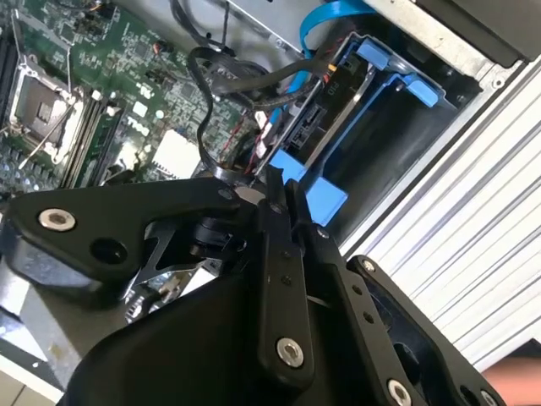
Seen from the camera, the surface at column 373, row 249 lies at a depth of 38.5 centimeters.
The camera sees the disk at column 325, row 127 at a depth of 19.3 centimeters.
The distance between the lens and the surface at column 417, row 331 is 9.4 centimeters.
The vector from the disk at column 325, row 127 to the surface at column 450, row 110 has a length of 6.6 centimeters.
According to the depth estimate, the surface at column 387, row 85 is 20.3 centimeters from the camera.
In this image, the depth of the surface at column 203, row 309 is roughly 7.5 centimeters.
